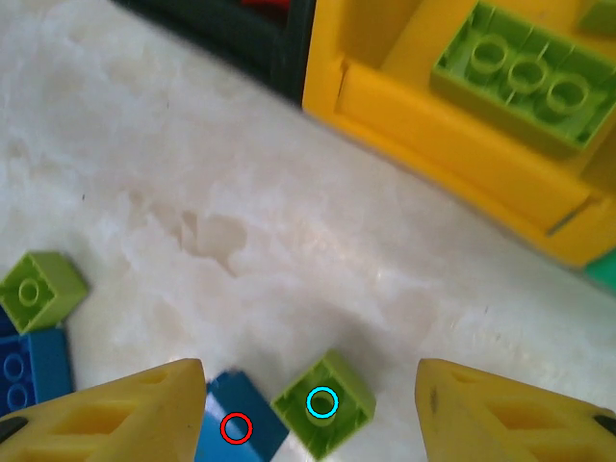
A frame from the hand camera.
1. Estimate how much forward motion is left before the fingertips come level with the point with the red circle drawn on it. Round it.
That'd be 4 centimeters.
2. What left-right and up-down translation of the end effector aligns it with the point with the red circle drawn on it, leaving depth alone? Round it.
Just 3 centimeters to the left and 7 centimeters down.
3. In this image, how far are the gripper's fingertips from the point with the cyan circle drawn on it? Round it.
8 centimeters from the fingertips.
